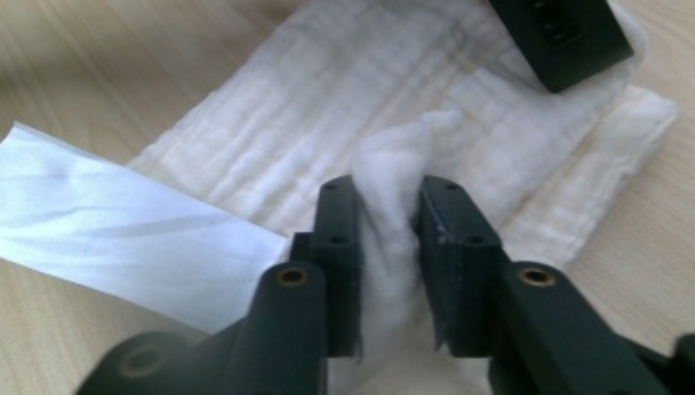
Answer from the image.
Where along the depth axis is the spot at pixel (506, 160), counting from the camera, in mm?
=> The depth is 101 mm.
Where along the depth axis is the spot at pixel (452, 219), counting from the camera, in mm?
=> The depth is 80 mm.
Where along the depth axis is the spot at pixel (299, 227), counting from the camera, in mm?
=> The depth is 104 mm.
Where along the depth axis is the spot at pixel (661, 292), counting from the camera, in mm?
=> The depth is 114 mm.
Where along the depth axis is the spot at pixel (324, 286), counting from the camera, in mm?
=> The depth is 67 mm.
